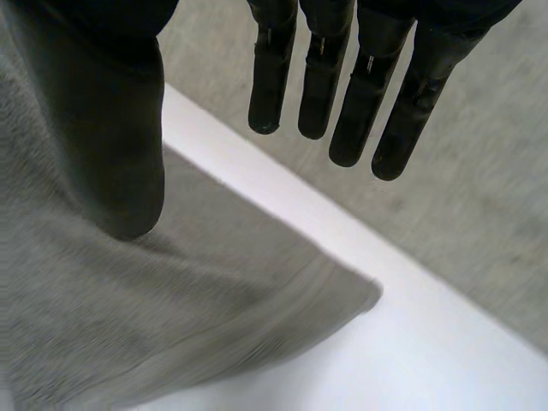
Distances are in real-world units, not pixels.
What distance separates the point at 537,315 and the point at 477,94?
1.204ft

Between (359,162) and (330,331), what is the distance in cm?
36.4

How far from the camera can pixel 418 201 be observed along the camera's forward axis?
0.604 metres

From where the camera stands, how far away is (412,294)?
522mm

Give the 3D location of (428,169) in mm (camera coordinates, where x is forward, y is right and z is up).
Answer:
(585, 274, 57)

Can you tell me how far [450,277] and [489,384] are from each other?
21.5cm

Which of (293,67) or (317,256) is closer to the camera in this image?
(317,256)

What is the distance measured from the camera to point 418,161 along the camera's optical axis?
0.592 meters

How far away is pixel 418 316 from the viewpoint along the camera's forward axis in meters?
0.476

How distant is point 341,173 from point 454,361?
1.222 feet

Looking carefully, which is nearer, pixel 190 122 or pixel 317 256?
pixel 317 256

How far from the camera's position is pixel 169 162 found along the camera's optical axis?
53.3 centimetres

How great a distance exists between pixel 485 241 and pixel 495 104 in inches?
8.69

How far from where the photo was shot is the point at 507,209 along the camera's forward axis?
533mm

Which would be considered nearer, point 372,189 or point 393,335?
point 393,335

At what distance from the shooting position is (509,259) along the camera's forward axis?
1.785 feet

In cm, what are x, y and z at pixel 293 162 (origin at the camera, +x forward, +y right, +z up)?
(72.6, 4.8, 8.7)

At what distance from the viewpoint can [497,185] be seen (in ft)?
1.753

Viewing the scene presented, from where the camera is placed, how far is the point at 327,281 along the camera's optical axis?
17.63 inches

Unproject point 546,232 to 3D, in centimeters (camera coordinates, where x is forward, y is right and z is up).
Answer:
(51.2, 42.2, -4.6)

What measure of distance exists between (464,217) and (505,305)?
161 millimetres
